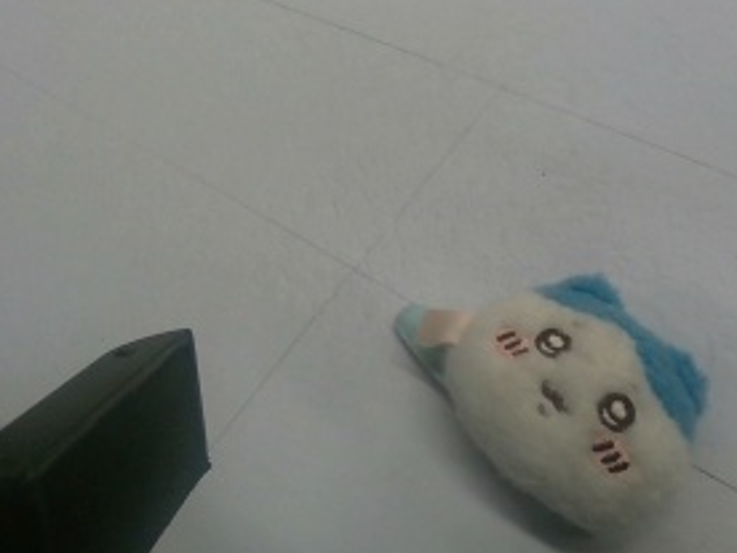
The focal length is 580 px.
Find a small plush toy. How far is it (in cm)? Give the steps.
Pixel: (578, 394)
Opposite edges: (487, 307), (670, 490)
Span in the image = sqrt((670 - 487)**2 + (490 - 307)**2) = 259 px
Actual span ~ 6.0 cm
Depth = focal length * actual span / span in the image = 580 * 6.0 / 259 = 13.4 cm
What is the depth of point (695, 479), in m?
0.15
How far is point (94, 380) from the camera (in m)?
0.07
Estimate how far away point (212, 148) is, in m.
0.23
